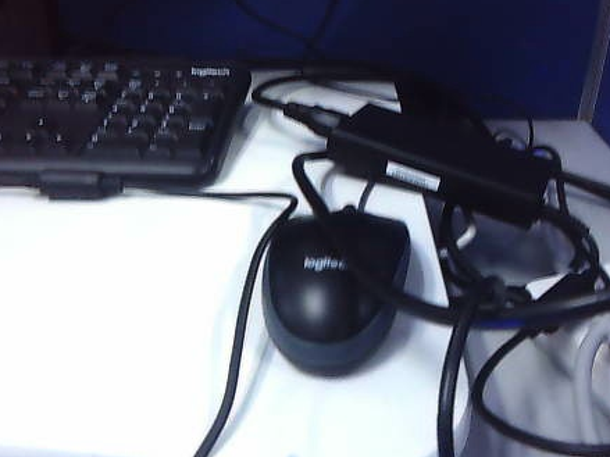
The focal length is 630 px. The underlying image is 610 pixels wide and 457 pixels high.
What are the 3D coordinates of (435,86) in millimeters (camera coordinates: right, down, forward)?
(123, -133, 590)

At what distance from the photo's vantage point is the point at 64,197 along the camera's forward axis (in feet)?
1.229

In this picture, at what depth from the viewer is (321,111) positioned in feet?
1.342

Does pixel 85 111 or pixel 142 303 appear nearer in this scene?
pixel 142 303

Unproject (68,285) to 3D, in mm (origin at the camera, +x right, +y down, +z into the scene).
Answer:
(-112, 27, 305)

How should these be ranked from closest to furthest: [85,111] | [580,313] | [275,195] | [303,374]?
[580,313], [303,374], [275,195], [85,111]

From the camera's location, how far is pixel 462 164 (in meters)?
0.360

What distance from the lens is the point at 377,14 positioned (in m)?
0.579

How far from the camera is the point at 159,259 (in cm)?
32.1

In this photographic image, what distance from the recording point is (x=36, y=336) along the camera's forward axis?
27.5 cm

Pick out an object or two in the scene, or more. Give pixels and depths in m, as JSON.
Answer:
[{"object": "mouse", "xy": [332, 286], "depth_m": 0.238}]

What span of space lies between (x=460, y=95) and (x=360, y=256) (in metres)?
0.417

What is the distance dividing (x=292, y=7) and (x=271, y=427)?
0.444m

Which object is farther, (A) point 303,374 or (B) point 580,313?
(A) point 303,374

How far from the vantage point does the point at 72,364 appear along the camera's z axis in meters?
0.259

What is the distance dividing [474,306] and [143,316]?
0.158 meters

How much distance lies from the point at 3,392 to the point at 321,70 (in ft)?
1.357

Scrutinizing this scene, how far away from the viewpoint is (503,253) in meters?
0.408
